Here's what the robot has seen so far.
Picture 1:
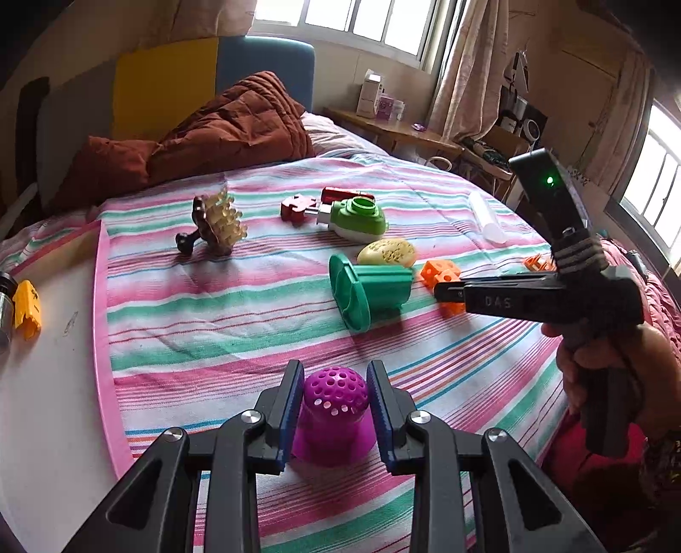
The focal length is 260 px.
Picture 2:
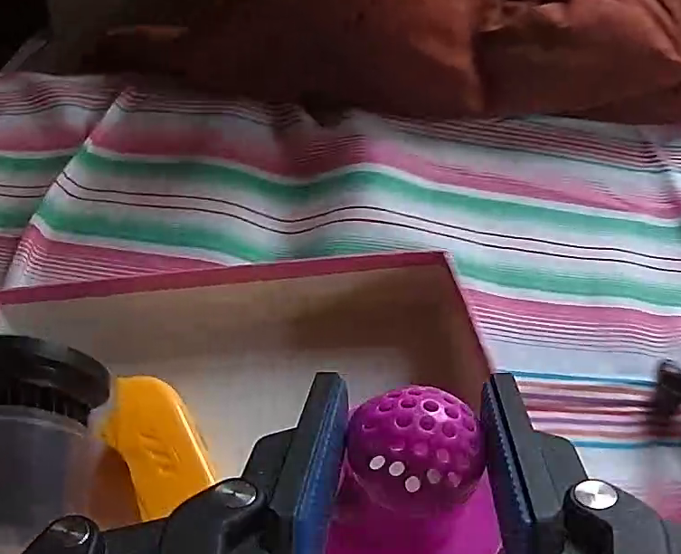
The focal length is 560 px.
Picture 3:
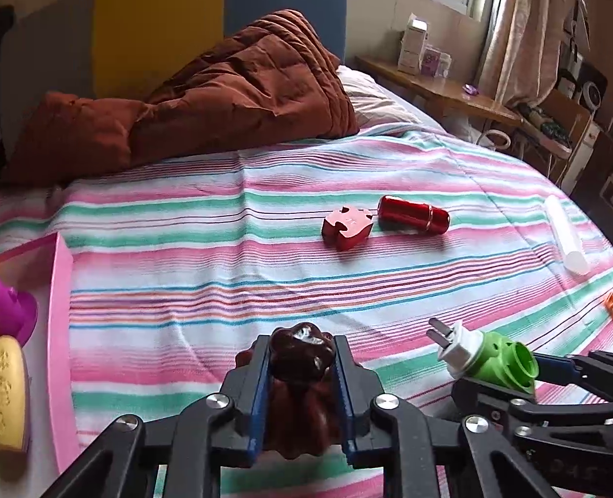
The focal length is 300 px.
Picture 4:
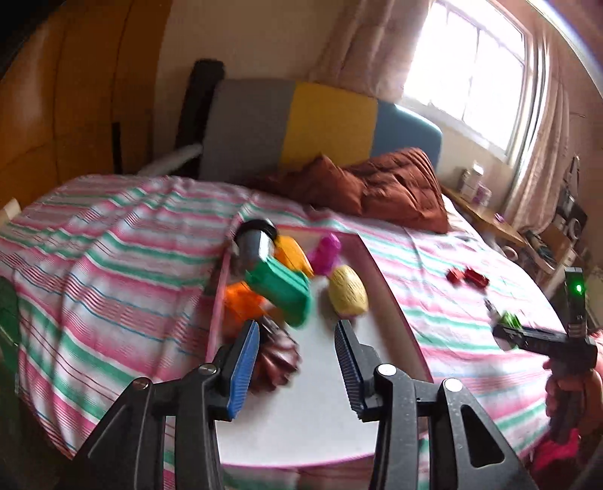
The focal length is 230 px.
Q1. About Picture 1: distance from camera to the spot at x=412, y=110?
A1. 1286 millimeters

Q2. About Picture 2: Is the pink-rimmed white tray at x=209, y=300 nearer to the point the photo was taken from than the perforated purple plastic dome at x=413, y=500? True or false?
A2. false

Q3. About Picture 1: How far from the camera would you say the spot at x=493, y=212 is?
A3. 413 millimeters

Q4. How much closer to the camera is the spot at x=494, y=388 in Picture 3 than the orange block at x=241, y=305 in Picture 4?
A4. 93 millimeters

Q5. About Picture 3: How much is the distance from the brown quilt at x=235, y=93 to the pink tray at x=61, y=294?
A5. 290 millimeters

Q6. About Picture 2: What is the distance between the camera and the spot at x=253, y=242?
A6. 260 millimeters

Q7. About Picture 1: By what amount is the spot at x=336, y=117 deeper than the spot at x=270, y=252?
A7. 741 millimeters

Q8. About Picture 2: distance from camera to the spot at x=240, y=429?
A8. 193 millimeters

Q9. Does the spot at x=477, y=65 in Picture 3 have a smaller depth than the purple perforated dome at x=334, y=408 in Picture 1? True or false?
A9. false

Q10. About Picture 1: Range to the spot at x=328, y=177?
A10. 404 millimeters

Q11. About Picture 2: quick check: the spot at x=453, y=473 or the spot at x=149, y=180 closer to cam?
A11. the spot at x=453, y=473

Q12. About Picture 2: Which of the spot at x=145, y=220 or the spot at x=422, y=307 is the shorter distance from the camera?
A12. the spot at x=422, y=307

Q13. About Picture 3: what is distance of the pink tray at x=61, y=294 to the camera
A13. 149 millimeters

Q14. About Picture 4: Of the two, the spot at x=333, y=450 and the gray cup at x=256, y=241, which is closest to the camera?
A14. the spot at x=333, y=450

